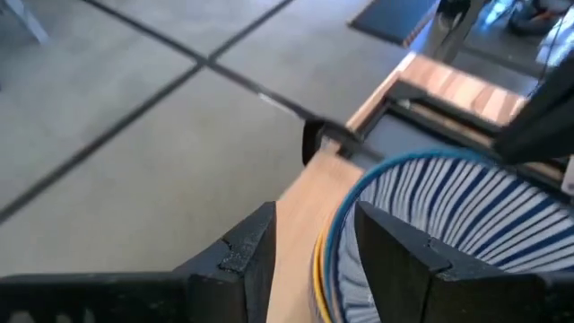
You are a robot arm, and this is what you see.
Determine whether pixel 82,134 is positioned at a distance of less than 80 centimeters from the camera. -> no
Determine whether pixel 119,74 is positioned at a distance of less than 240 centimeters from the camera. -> yes
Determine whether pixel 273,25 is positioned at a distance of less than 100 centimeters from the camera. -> no
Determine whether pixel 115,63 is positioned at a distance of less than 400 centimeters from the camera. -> yes
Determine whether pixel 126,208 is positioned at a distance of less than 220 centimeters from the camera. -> yes
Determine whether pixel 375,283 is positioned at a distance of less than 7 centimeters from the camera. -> no
